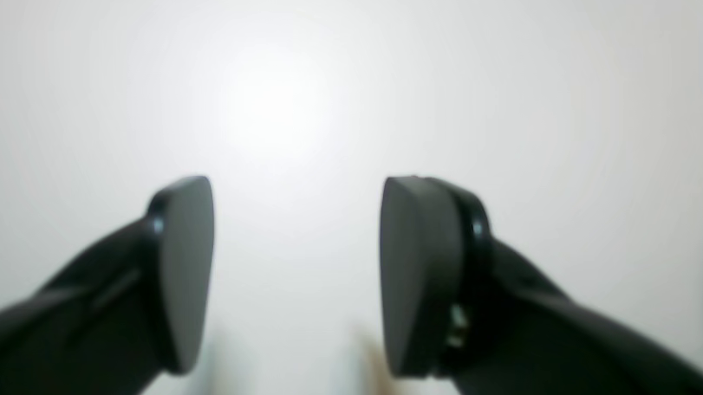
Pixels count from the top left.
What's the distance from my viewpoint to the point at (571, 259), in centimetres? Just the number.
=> 17.6
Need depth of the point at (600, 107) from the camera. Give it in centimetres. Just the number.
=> 19.8
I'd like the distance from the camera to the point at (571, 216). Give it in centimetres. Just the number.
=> 18.1
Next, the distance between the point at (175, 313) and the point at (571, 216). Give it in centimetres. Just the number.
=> 14.9
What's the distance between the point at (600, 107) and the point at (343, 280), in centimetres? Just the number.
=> 12.2
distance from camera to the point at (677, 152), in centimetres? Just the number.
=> 19.5
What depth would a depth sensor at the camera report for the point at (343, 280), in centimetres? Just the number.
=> 16.5
